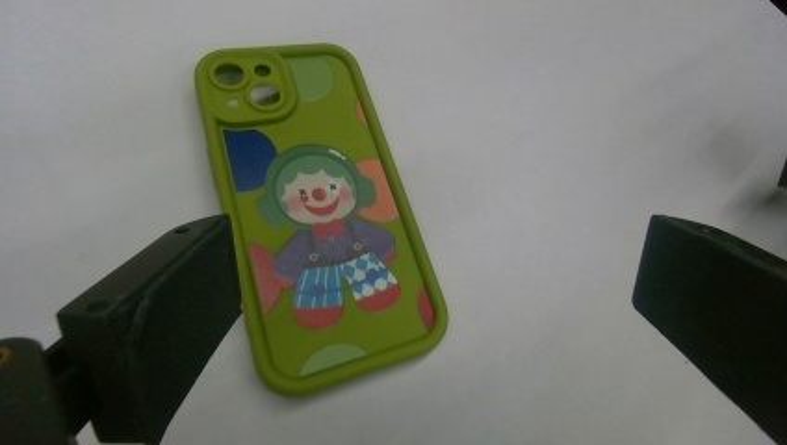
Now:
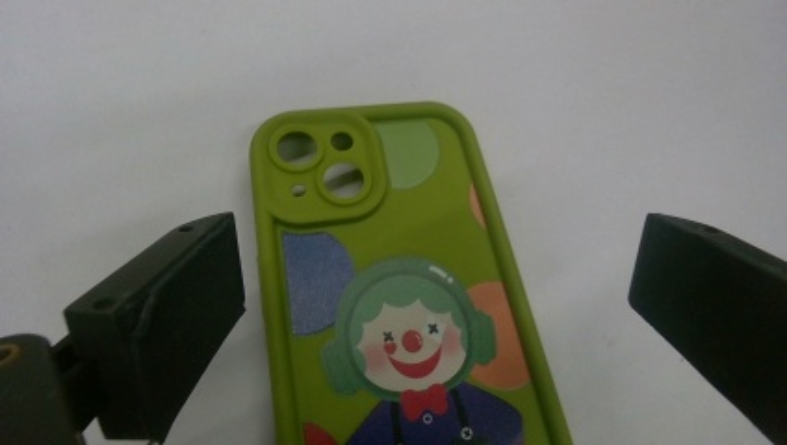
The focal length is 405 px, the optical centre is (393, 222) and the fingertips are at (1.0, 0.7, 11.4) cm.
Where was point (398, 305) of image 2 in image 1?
[308, 173]
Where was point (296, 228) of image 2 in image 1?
[233, 127]
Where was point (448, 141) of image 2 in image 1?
[340, 71]
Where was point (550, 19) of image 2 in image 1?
out of view
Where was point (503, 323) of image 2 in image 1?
[380, 183]
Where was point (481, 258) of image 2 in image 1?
[365, 145]
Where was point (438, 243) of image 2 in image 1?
[335, 136]
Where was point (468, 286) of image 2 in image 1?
[356, 161]
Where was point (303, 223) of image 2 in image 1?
[238, 123]
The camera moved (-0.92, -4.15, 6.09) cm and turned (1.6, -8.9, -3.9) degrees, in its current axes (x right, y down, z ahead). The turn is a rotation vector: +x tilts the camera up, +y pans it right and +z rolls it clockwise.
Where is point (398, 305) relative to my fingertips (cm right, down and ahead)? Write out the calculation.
Same point in image 1: (308, 173)
Lens distortion: small
With the camera's turn undone = (308, 173) rotated by (-1.6, 8.9, 3.9) degrees = (375, 182)
Shift in y = 182 - 305 = -123 px
Pixels from centre = 182 - 222 = -40 px
Depth = (focal length · move down - pixels from centre · move ahead) / shift = (405 · (-4.15) - (-40) · 6.09) / (-123) = (-1680.75 - (-243.6)) / (-123) = -1437.15 / (-123) = 11.7 cm
Right of the camera = (x - centre x) · depth / focal length = (398 - 393) · 11.7 / 405 = 0.1 cm
Down from the camera = (y - centre y) · depth / focal length = (305 - 222) · 11.7 / 405 = 2.4 cm
Offset = (right, down, depth) - fingertips = (0.1, 2.4, 11.7) - (1.0, 0.7, 11.4) = (-0.9, 1.7, 0.3) cm
Would the fingertips close on that exact spot? maybe
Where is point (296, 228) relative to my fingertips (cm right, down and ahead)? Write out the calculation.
Same point in image 1: (233, 127)
Lens distortion: small
With the camera's turn undone = (233, 127) rotated by (-1.6, 8.9, 3.9) degrees = (309, 135)
Shift in y = 135 - 228 = -93 px
Pixels from centre = 135 - 222 = -87 px
Depth = (focal length · move down - pixels from centre · move ahead) / shift = (405 · (-4.15) - (-87) · 6.09) / (-93) = (-1680.75 - (-529.83)) / (-93) = -1150.92 / (-93) = 12.4 cm
Right of the camera = (x - centre x) · depth / focal length = (296 - 393) · 12.4 / 405 = -3.0 cm
Down from the camera = (y - centre y) · depth / focal length = (228 - 222) · 12.4 / 405 = 0.2 cm
Offset = (right, down, depth) - fingertips = (-3.0, 0.2, 12.4) - (1.0, 0.7, 11.4) = (-4.0, -0.5, 1.0) cm
Would the fingertips close on that exact spot? maybe
